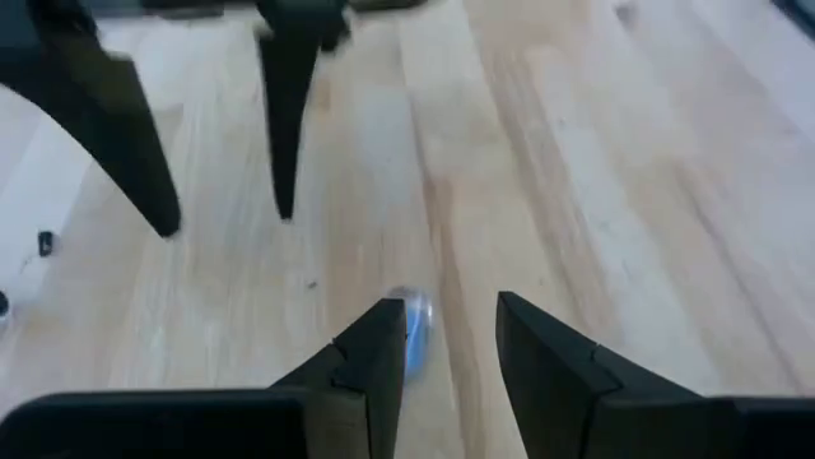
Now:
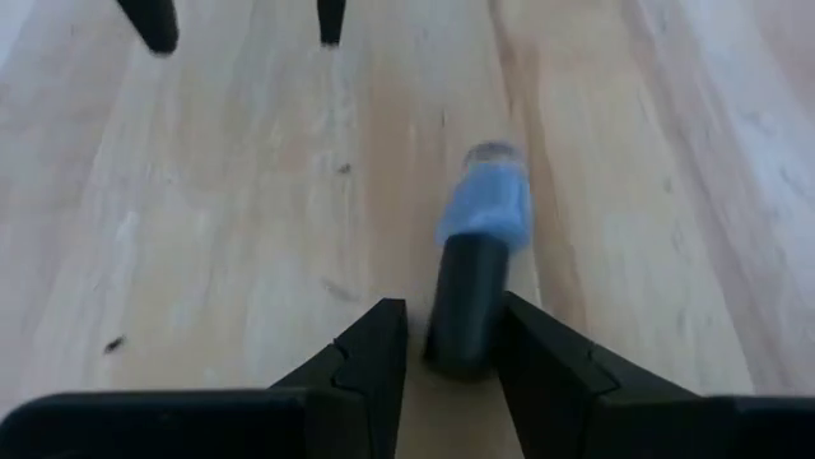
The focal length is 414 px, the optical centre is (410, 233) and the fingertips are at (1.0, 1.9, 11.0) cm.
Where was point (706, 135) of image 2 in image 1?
[570, 242]
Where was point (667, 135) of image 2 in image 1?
[543, 244]
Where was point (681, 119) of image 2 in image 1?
[554, 230]
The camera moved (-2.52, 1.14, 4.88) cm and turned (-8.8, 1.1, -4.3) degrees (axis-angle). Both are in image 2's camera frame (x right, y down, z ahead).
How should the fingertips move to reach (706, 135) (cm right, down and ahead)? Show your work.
Match in image 1: (570, 242)
Lens distortion: small
Without the rotation = (570, 242) rotated by (8.8, -1.1, 4.3) degrees = (563, 190)
Shift in x = 563 − 706 = -143 px
Pixels from centre = 563 − 410 = 153 px
Depth = (focal length × move right − pixels from centre × move ahead) / shift = (414 × (-2.52) − 153 × 4.88) / (-143) = (-1043.28 − 746.64) / (-143) = -1789.92 / (-143) = 12.5 cm
Right of the camera = (x − centre x) × depth / focal length = (706 − 410) × 12.5 / 414 = 8.9 cm
Down from the camera = (y − centre y) × depth / focal length = (135 − 233) × 12.5 / 414 = -3.0 cm
From the fingertips = (right, down, depth) − fingertips = (8.9, -3.0, 12.5) − (1.0, 1.9, 11.0) = (7.9, -4.9, 1.5) cm
Is that point where the fingertips would close? no
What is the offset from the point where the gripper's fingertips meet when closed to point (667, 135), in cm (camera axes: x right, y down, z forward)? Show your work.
Match in image 1: (543, 244)
Lens distortion: small
Without the rotation = (543, 244) rotated by (8.8, -1.1, 4.3) degrees = (536, 190)
Shift in x = 536 − 667 = -131 px
Pixels from centre = 536 − 410 = 126 px
Depth = (focal length × move right − pixels from centre × move ahead) / shift = (414 × (-2.52) − 126 × 4.88) / (-131) = (-1043.28 − 614.88) / (-131) = -1658.16 / (-131) = 12.7 cm
Right of the camera = (x − centre x) × depth / focal length = (667 − 410) × 12.7 / 414 = 7.9 cm
Down from the camera = (y − centre y) × depth / focal length = (135 − 233) × 12.7 / 414 = -3.0 cm
From the fingertips = (right, down, depth) − fingertips = (7.9, -3.0, 12.7) − (1.0, 1.9, 11.0) = (6.9, -4.9, 1.7) cm
Is that point where the fingertips would close? no
